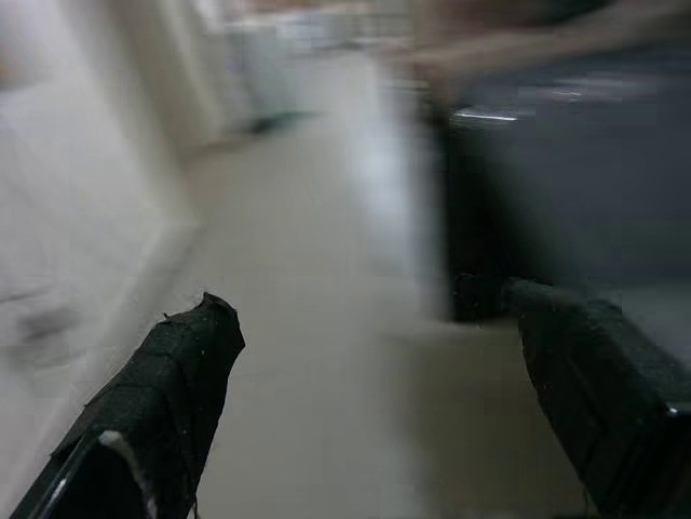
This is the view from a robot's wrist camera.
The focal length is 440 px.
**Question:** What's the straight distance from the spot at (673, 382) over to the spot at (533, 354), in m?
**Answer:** 0.030

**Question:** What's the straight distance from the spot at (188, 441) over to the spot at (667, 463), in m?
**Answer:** 0.073

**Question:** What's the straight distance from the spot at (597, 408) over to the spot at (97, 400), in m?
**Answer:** 0.079

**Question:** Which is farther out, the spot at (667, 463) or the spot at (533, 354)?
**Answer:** spot at (533, 354)

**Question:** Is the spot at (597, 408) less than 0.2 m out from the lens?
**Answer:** yes

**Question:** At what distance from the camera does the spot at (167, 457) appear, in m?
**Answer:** 0.069

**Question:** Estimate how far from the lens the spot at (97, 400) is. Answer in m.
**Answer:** 0.066

